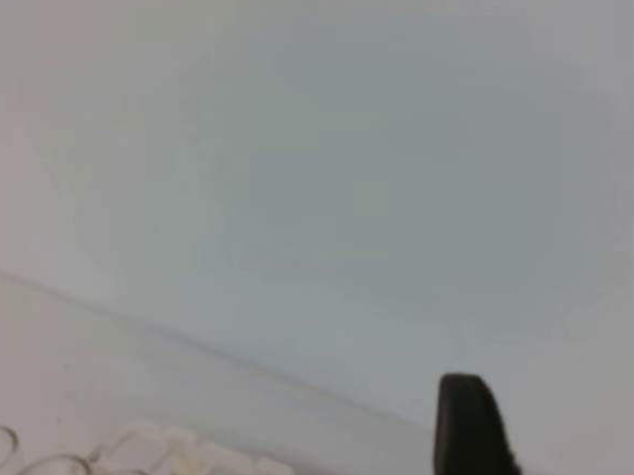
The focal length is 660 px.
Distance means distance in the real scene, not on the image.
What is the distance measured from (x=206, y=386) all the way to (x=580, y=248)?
0.184m

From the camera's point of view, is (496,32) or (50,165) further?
(50,165)

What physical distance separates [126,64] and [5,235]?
0.152m

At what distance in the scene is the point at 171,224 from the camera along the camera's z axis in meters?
0.338

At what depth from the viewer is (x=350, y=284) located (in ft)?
0.974

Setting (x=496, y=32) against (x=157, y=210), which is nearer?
(x=496, y=32)

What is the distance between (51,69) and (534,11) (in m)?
0.239

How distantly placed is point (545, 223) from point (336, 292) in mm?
100

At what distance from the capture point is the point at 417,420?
0.987ft

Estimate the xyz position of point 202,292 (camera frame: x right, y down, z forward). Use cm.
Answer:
(-6.0, 2.9, 34.3)

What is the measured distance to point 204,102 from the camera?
0.302 meters

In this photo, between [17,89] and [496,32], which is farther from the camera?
[17,89]

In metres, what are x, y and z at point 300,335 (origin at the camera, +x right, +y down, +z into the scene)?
(-0.008, 0.048, 0.322)

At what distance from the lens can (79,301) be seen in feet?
1.249

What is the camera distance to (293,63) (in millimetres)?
275

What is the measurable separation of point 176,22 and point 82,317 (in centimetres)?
17.1

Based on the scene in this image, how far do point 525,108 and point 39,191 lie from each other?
273 mm

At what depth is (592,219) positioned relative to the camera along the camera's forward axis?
233 mm

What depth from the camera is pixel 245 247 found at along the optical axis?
0.320 metres

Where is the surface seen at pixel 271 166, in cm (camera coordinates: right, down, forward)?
(-2.0, -3.2, 29.6)

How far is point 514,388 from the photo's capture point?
0.883 feet
